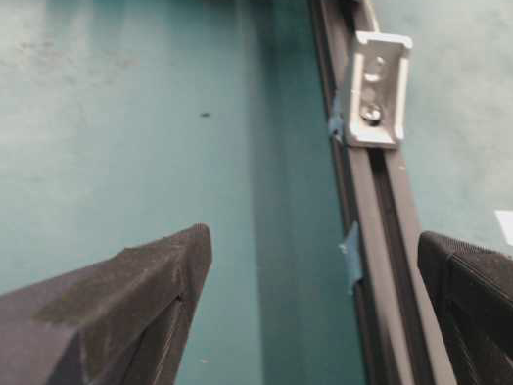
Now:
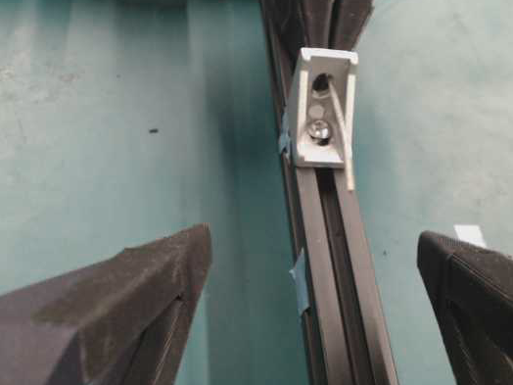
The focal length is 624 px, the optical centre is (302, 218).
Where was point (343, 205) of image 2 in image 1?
[394, 183]
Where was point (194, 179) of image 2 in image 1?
[245, 161]
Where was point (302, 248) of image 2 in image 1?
[354, 223]
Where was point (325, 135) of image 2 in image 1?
[376, 117]
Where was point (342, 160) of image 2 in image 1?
[393, 141]
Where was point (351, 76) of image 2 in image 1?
[405, 61]
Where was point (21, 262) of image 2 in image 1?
[84, 233]
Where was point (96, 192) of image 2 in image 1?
[153, 170]
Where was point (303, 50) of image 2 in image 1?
[359, 34]
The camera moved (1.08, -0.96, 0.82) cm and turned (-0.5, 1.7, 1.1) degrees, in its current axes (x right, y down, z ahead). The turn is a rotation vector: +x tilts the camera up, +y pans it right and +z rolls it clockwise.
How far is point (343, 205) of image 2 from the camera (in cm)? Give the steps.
Same point in image 1: (394, 183)
Lens distortion: small
Corrected for the turn = (394, 183) rotated by (0.5, -1.7, -1.1) degrees = (374, 176)
Disparity in x = 374 − 343 = 31 px
Pixels from centre = 374 − 302 = 72 px
Depth = (focal length × move right − pixels from centre × move ahead) / disparity = (624 × 1.08 − 72 × 0.82) / 31 = (673.92 − 59.04) / 31 = 614.88 / 31 = 19.8 cm
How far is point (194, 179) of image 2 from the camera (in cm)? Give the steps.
Same point in image 1: (245, 161)
Lens distortion: small
Corrected for the turn = (245, 161) rotated by (0.5, -1.7, -1.1) degrees = (225, 157)
Disparity in x = 225 − 194 = 31 px
Pixels from centre = 225 − 302 = -77 px
Depth = (focal length × move right − pixels from centre × move ahead) / disparity = (624 × 1.08 − (-77) × 0.82) / 31 = (673.92 − (-63.14)) / 31 = 737.06 / 31 = 23.8 cm
